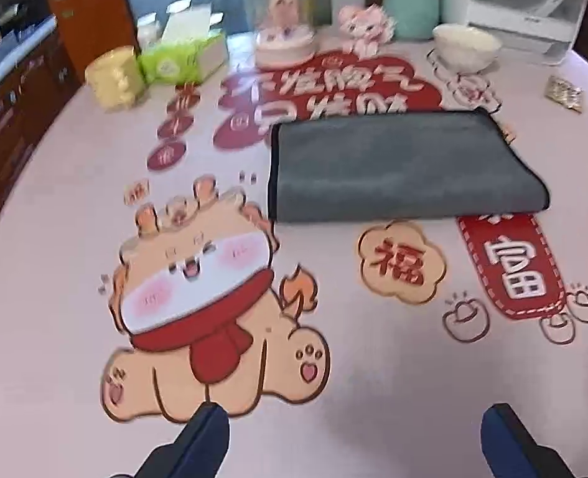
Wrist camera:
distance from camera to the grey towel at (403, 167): 400 millimetres
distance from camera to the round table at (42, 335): 345 millimetres
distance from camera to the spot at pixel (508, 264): 329 millimetres
